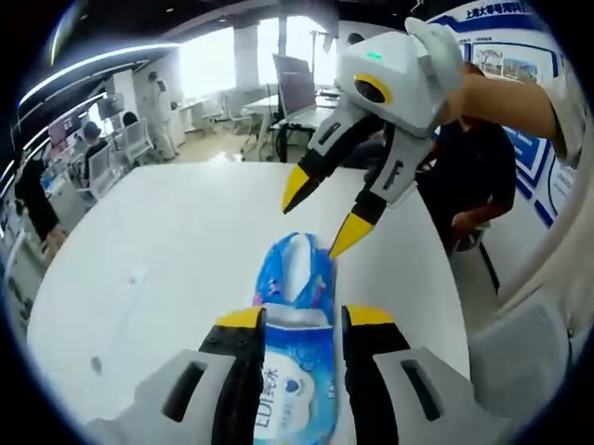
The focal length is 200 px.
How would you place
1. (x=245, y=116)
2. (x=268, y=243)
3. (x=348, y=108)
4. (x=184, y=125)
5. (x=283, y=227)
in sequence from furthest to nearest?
1. (x=184, y=125)
2. (x=245, y=116)
3. (x=283, y=227)
4. (x=268, y=243)
5. (x=348, y=108)

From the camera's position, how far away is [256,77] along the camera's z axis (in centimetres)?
340.5

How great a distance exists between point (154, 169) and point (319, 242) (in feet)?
2.462

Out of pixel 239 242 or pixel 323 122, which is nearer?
pixel 323 122

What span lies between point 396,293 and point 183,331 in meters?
0.327

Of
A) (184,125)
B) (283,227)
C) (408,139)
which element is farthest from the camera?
(184,125)

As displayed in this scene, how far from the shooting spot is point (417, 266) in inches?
11.66

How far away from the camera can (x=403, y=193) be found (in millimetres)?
137

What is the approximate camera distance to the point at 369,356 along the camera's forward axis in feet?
0.197

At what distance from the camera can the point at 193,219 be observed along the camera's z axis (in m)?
0.402

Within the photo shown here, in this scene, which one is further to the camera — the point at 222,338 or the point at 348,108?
the point at 348,108

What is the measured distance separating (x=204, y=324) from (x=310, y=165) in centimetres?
25.4

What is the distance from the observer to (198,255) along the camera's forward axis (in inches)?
12.84

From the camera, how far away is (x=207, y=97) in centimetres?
350.3

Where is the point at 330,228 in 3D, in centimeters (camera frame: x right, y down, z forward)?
(6.5, 1.1, 37.6)

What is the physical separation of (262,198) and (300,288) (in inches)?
11.06

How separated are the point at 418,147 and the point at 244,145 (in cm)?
311.5

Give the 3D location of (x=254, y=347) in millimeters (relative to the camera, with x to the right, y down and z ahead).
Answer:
(-18, 51, 67)

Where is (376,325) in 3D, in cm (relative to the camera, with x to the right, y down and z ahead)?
(3.8, 5.0, 8.0)

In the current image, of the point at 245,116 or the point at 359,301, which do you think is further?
the point at 245,116

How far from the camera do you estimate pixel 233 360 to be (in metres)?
0.057

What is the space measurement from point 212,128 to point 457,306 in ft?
15.262

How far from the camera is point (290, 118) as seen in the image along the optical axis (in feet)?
1.932
